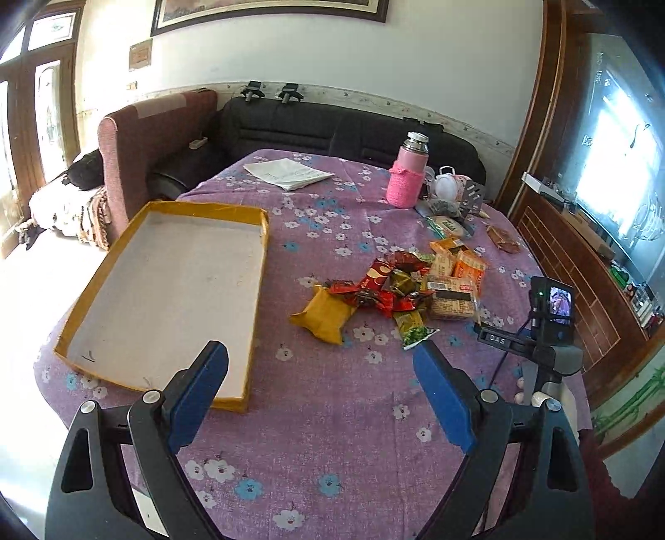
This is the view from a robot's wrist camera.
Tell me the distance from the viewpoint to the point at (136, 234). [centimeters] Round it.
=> 40 centimeters.
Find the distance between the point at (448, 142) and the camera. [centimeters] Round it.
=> 141 centimeters.
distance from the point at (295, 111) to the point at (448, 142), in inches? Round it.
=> 41 inches.
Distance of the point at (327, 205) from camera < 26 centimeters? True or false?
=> False.
